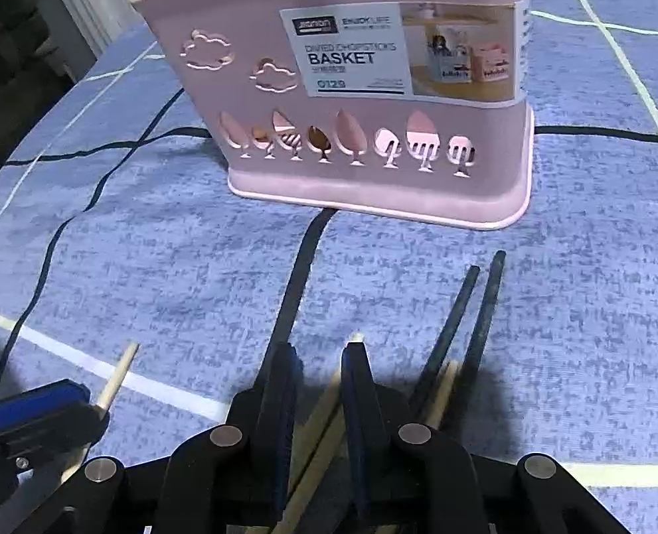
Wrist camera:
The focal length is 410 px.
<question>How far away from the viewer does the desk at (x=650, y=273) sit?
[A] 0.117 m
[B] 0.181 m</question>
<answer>A</answer>
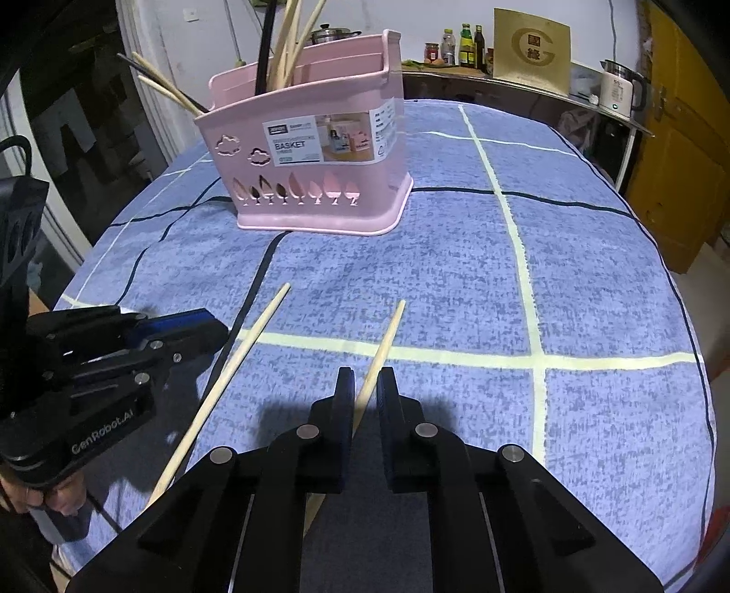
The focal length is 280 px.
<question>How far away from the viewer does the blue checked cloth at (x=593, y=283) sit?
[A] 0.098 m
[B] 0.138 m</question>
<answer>B</answer>
